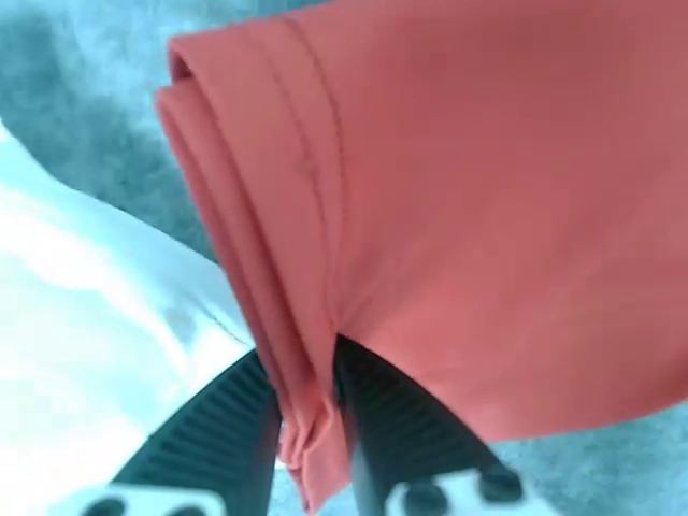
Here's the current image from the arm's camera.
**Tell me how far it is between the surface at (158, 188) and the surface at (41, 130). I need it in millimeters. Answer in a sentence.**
The distance of the surface at (158, 188) from the surface at (41, 130) is about 34 mm.

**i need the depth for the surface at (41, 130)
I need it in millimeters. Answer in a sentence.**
Along the camera's viewing axis, the surface at (41, 130) is 137 mm out.

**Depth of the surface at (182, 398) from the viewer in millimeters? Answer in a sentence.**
The surface at (182, 398) sits 141 mm from the camera.

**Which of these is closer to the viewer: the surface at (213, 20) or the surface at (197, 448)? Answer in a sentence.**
Checking the surface at (213, 20) against the surface at (197, 448), the one with less depth is the surface at (197, 448).

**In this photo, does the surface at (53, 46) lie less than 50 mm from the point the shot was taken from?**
Nope.

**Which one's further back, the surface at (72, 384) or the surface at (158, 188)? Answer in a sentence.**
As for the surface at (72, 384) and the surface at (158, 188), the farther away is the surface at (158, 188).

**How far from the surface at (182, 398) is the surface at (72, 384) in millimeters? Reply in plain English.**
Straight-line distance, the surface at (72, 384) to the surface at (182, 398): 33 mm.

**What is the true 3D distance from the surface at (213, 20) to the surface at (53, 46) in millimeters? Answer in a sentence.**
As the crow flies, the surface at (213, 20) to the surface at (53, 46) is 43 mm.

